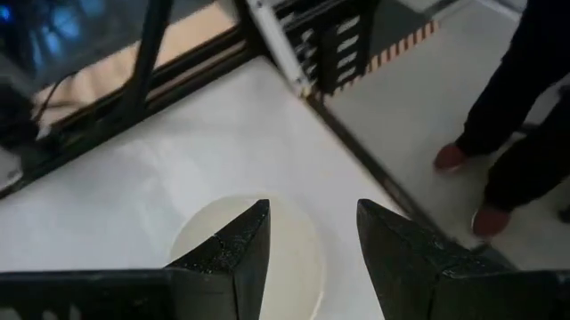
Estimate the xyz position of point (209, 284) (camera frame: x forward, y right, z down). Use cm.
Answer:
(4.6, -1.2, 1.9)

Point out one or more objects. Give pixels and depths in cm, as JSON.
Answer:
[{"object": "bowl", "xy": [285, 249], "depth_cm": 33.0}]

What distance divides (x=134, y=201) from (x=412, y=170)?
1082 millimetres

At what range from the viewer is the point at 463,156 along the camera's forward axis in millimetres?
1138

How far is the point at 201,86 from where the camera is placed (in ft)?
1.506

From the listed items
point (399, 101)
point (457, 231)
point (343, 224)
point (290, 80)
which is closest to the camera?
point (343, 224)

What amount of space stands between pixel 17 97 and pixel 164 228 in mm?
233

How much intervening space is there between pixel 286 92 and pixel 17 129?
354mm

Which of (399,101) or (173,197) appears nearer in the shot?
(173,197)

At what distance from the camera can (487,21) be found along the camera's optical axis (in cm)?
153.5

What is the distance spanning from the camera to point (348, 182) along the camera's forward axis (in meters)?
0.357

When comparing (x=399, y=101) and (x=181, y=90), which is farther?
(x=399, y=101)

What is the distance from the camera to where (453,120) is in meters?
1.274

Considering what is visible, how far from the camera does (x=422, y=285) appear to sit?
63 mm

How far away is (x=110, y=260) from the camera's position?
34.3 cm

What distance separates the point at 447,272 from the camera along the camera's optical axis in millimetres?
57

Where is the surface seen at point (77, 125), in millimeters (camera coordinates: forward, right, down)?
(425, -312, -55)

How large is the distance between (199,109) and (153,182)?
129mm
